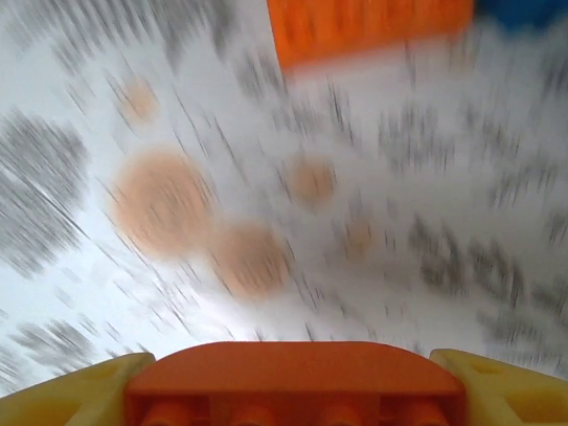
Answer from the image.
What's the camera depth reading for the surface at (363, 416)? Roughly is fine.

3 in

From where the camera is, is the surface at (535, 315) the more distant one compared to the red-orange lego at (294, 401)? Return a boolean.

true

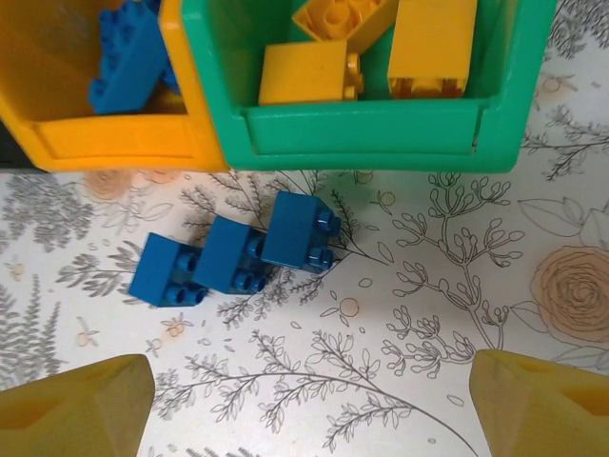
What's the camera depth reading for the green bin at (362, 143)? Roughly is fine.

6 in

From where the camera is, is the yellow-orange bin at (114, 148) the more distant one compared to the surface at (121, 436)? Return a boolean.

true

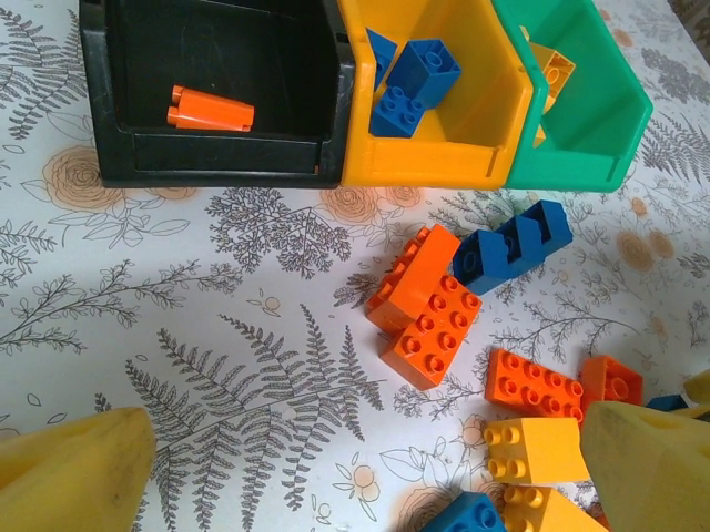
What's the camera depth reading for the yellow-orange bin at (427, 166)? Roughly is fine.

10 in

From where the camera is, is the red-orange brick at (212, 109) the more distant one compared to the green bin at (566, 166)? Return a boolean.

false

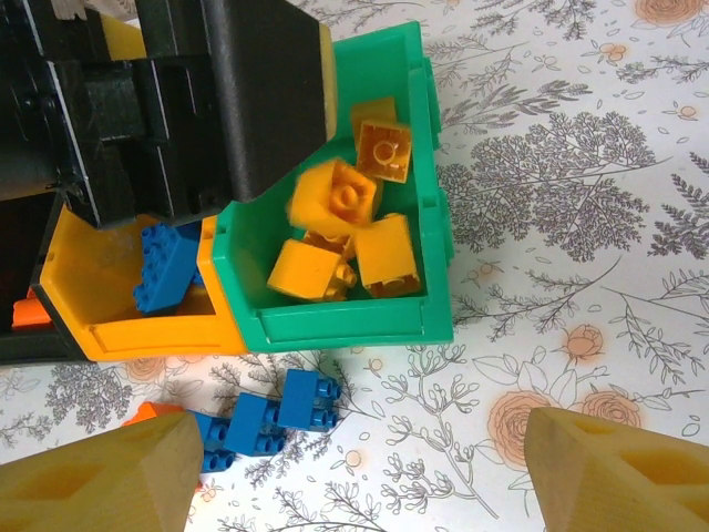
What's the camera depth reading for the surface at (503, 170)? Roughly is fine.

11 in

From where the camera is, is the small blue plastic bricks at (267, 419) the more distant one compared to the surface at (68, 24)? Return a boolean.

true

